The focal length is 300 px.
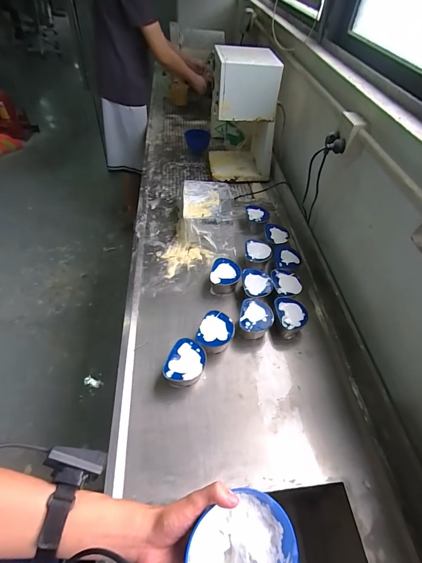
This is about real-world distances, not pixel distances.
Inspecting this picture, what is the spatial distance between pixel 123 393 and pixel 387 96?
3.253ft

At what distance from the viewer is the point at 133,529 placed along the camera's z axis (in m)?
0.363

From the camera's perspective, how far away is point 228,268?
92.8cm

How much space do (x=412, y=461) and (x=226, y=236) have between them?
31.35 inches

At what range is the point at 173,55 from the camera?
4.966ft

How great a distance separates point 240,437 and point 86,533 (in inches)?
15.18

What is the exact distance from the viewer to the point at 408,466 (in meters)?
0.595

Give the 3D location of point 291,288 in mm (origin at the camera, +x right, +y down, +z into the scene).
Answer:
(242, 20, 892)

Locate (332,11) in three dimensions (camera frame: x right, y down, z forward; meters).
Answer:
(0.440, -0.978, 1.073)

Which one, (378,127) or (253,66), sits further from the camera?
(253,66)

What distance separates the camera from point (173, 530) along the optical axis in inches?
14.15

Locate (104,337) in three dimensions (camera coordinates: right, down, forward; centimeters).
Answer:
(-57.5, 30.4, 170.2)

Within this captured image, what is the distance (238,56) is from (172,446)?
121.7 cm

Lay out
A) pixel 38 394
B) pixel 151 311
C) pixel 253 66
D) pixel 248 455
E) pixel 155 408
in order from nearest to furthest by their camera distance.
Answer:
pixel 248 455 < pixel 155 408 < pixel 151 311 < pixel 253 66 < pixel 38 394

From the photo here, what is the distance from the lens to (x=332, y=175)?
0.905 metres

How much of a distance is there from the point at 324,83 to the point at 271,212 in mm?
469

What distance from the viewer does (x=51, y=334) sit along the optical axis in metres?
1.708

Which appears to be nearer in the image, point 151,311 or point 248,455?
point 248,455

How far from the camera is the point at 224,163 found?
4.775 feet

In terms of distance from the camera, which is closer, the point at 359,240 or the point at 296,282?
the point at 359,240

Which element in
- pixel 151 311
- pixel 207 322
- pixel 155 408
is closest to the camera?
pixel 155 408

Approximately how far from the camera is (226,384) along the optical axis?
745 mm

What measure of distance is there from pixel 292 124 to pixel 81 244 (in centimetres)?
164.3
